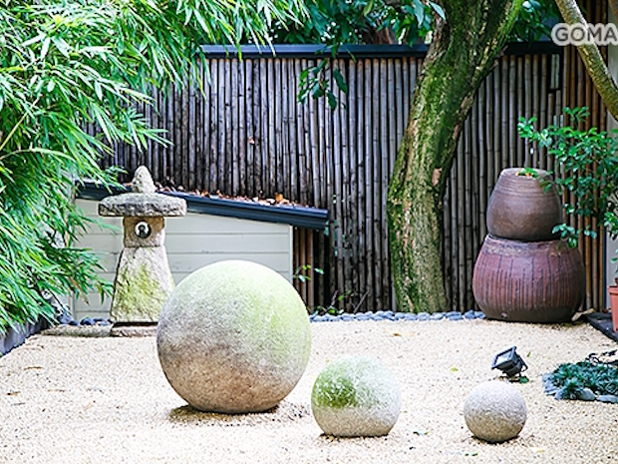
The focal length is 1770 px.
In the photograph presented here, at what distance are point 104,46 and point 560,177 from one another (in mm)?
5806

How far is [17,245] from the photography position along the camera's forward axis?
325 inches

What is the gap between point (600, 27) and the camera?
12.7m

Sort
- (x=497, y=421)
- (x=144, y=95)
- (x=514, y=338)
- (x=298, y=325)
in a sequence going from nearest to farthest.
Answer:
(x=497, y=421) < (x=298, y=325) < (x=144, y=95) < (x=514, y=338)

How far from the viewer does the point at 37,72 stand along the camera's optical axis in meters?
7.84

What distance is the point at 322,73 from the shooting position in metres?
13.3

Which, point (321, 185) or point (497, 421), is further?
point (321, 185)

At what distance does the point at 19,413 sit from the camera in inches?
296

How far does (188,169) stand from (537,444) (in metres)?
7.56

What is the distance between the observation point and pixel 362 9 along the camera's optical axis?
1368 centimetres

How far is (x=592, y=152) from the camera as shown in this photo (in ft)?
37.4

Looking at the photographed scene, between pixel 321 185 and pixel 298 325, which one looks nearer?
pixel 298 325

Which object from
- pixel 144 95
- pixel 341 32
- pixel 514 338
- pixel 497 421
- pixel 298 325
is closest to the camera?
pixel 497 421

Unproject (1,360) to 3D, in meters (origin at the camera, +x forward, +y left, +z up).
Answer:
(9.83, 1.71, -0.72)

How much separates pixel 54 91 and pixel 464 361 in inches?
111

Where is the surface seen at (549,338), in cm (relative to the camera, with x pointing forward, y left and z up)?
(1068, -146, -65)

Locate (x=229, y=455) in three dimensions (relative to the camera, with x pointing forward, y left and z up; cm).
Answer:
(589, 26, -74)

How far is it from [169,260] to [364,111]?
187 centimetres

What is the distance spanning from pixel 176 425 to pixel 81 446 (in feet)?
2.30

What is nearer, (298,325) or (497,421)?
(497,421)

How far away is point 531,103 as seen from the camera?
13.4m

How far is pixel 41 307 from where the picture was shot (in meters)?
10.6

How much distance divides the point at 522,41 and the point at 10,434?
790cm
